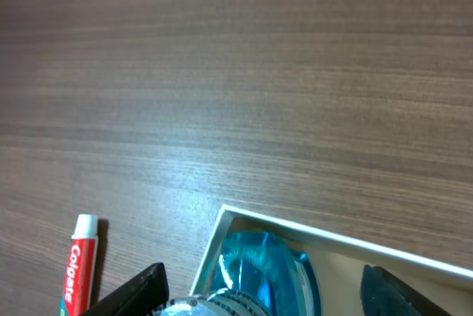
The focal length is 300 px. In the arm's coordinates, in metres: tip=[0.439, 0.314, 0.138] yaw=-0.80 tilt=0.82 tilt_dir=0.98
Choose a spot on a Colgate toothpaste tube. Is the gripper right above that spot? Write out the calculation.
Colgate toothpaste tube: at (75, 302)
Spot straight below the gripper: (315, 281)
Gap right in the picture ≈ -0.203 m
Gap up in the picture ≈ -0.018 m
Picture right, in the arm's axes = (cos(yaw), sin(yaw)) = (cos(-0.80), sin(-0.80)) = (0.697, -0.717)
Picture up, in the arm's axes = (-sin(yaw), cos(yaw)) = (0.717, 0.697)
Move = gap right · picture right + gap up · picture up = -0.203 · (0.697, -0.717) + (-0.018) · (0.717, 0.697) = (-0.154, 0.133) m
New position = tip + move = (0.439, 0.314) + (-0.154, 0.133) = (0.285, 0.447) m
Length of the move = √((-0.154)² + 0.133²) = 0.203 m
Lined up (within 0.02 m)? 0.203 ≥ 0.02, so no
